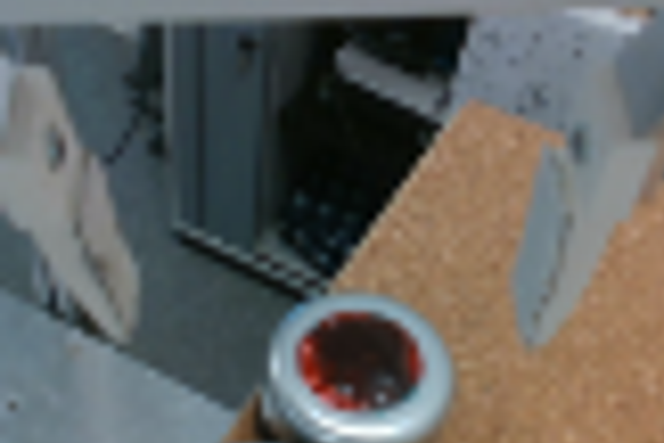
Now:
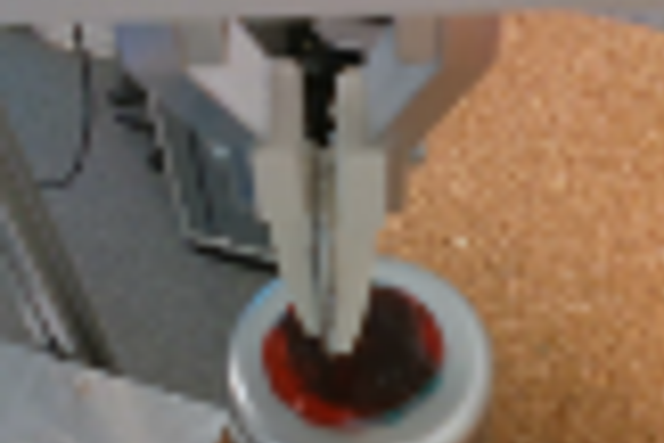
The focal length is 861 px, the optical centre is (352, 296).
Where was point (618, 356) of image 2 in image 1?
[541, 403]
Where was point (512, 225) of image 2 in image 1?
[483, 292]
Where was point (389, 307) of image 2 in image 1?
[387, 336]
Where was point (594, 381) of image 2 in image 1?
[520, 416]
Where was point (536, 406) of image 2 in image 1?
[476, 426]
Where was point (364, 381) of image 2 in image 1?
[364, 383]
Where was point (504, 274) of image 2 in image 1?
[471, 327]
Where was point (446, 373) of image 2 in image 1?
[420, 388]
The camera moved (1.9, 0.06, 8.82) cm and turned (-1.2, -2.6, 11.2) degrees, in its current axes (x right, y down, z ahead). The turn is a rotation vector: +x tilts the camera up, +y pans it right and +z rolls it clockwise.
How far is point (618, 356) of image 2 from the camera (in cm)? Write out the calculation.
Same point in image 1: (541, 403)
Lens distortion: small
Corrected for the turn = (541, 403) rotated by (1.2, 2.6, -11.2) degrees = (597, 343)
Parallax in x = 597 − 618 = -21 px
Pixels from centre = 597 − 352 = 245 px
Depth = (focal length × move right − pixels from centre × move ahead) ÷ parallax = (861 × 1.9 − 245 × 8.82) ÷ (-21) = (1635.9 − 2160.9) ÷ (-21) = -525 ÷ (-21) = 25.0 cm
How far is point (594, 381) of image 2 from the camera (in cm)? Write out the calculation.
Same point in image 1: (520, 416)
Lens distortion: small
Corrected for the turn = (520, 416) rotated by (1.2, 2.6, -11.2) degrees = (579, 360)
Parallax in y = 360 − 381 = -21 px
Pixels from centre = 360 − 296 = 64 px
Depth = (focal length × move down − pixels from centre × move ahead) ÷ parallax = (861 × 0.06 − 64 × 8.82) ÷ (-21) = (51.66 − 564.48) ÷ (-21) = -512.82 ÷ (-21) = 24.4 cm
